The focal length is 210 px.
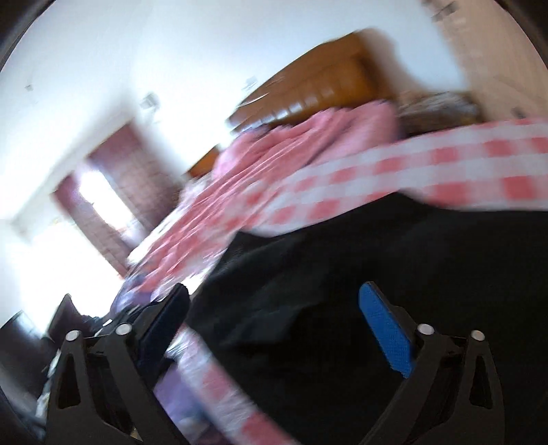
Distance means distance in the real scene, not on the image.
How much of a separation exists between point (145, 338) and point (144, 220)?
464.7 centimetres

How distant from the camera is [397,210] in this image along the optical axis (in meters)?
0.23

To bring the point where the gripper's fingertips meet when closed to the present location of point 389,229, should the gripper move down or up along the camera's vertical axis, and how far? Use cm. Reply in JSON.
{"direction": "up", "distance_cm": 3.2}

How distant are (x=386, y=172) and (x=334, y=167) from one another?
17.2 cm

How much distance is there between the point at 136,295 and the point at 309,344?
88.6cm

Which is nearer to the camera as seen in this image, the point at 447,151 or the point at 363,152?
the point at 447,151

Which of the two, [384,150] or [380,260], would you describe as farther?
[384,150]

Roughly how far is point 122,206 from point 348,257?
15.276 feet

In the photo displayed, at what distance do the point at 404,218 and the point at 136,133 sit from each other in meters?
5.01

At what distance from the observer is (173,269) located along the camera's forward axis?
2.149 ft

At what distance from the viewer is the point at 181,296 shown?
3.94 inches

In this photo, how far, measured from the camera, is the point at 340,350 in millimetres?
170

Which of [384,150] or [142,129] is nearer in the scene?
[384,150]

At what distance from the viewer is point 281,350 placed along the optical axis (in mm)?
206

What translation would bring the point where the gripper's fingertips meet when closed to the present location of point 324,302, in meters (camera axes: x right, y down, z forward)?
(0.054, 0.049, 0.091)

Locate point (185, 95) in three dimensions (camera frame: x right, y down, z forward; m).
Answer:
(-1.283, -1.862, 2.397)

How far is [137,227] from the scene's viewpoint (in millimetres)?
3770

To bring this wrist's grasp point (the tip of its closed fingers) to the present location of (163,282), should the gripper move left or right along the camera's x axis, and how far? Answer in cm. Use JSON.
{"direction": "left", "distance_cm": 37.9}

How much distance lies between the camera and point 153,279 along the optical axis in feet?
2.56

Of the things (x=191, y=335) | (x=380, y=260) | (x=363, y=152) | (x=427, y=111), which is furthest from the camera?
(x=427, y=111)

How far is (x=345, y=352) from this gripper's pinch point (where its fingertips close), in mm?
110

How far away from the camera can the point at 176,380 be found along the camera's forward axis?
26.5 cm

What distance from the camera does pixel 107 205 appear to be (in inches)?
130.92

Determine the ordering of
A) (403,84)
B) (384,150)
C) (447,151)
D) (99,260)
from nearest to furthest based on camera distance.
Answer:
1. (447,151)
2. (384,150)
3. (403,84)
4. (99,260)

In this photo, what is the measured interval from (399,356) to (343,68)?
169.4 centimetres

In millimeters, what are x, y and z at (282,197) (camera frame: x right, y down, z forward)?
(19, -77, 562)

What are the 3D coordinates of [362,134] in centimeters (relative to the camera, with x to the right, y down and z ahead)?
(41.9, -44.3, 88.6)
